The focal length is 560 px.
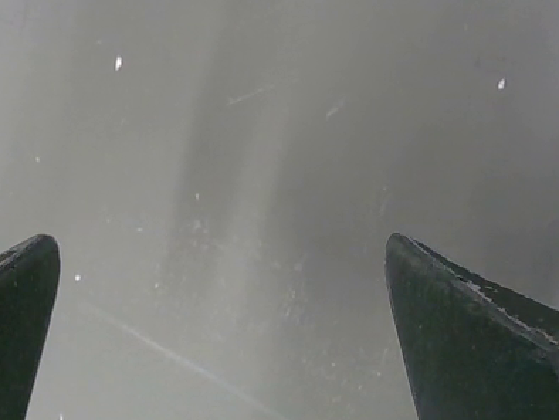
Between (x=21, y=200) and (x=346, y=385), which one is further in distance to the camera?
(x=21, y=200)

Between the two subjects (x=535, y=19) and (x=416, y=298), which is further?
(x=535, y=19)

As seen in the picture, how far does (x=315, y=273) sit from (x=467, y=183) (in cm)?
6.5

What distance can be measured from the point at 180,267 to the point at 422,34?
137mm

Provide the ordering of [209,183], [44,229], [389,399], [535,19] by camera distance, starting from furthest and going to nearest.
[44,229]
[209,183]
[389,399]
[535,19]

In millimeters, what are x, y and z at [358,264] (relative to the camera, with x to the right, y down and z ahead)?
(29, 20, 213)

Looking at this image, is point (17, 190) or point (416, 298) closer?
point (416, 298)

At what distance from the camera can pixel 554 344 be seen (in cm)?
8.3

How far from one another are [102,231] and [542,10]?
203 millimetres

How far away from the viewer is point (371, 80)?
0.689ft

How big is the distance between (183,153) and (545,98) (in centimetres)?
14.2

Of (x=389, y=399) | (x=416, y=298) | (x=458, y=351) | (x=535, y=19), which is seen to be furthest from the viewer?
(x=389, y=399)

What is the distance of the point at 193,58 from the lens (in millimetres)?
242

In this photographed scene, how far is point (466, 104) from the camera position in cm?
19.6

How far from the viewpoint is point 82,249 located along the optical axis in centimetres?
26.8

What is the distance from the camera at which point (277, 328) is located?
0.227m

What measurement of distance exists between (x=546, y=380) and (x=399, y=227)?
0.129 meters

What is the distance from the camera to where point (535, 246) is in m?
0.189

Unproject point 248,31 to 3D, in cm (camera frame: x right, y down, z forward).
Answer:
(-1.3, -7.5, 23.0)

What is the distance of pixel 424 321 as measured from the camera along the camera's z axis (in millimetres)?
124

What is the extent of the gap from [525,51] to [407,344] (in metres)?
0.112

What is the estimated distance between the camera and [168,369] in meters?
0.248

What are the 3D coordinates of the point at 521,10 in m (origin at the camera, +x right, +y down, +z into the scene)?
(0.081, -0.067, 0.189)
